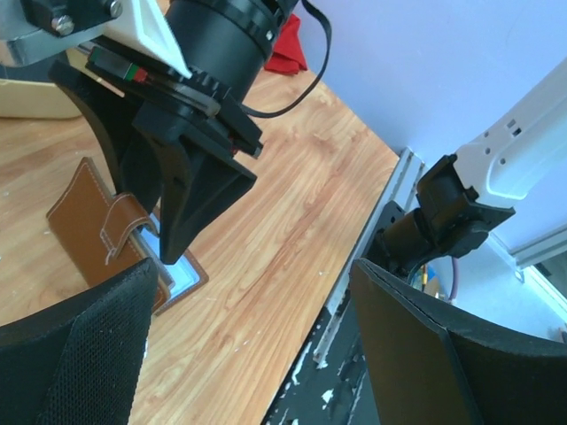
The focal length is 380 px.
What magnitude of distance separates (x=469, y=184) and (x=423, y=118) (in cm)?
36.2

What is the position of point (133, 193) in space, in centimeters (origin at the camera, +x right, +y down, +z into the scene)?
(-9.1, -1.2, 22.6)

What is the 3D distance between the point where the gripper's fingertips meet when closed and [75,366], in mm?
79

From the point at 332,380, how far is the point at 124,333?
10.87 inches

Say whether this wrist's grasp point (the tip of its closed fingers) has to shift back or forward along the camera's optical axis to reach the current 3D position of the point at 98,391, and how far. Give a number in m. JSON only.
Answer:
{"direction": "back", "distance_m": 0.058}

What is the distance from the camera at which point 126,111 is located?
19.4 centimetres

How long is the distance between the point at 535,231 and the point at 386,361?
2.436 ft

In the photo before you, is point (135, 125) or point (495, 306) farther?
point (495, 306)

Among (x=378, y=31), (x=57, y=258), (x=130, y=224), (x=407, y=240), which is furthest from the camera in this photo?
(x=378, y=31)

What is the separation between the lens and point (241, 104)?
21.0cm

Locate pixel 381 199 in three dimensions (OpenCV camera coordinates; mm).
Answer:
(143, -19, 578)

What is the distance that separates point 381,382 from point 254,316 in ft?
0.750

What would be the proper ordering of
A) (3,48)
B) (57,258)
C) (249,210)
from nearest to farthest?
(3,48) < (57,258) < (249,210)

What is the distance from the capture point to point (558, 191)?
669 mm

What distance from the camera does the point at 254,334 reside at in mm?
321

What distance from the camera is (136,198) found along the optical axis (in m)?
0.225

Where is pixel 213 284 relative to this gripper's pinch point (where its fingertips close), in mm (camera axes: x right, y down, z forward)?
(-48, 42, 175)

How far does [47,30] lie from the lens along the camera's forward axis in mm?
111

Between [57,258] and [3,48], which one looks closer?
[3,48]

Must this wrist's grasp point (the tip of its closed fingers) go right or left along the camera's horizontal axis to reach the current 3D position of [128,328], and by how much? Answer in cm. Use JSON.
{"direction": "left", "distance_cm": 3.5}

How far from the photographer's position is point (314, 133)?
0.569 metres

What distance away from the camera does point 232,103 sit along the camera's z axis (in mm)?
184

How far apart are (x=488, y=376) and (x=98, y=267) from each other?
241 mm

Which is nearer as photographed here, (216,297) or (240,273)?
(216,297)

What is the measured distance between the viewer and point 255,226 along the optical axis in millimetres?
391

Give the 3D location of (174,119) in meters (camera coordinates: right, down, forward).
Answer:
(-0.044, -0.038, 0.153)

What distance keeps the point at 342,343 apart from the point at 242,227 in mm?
150
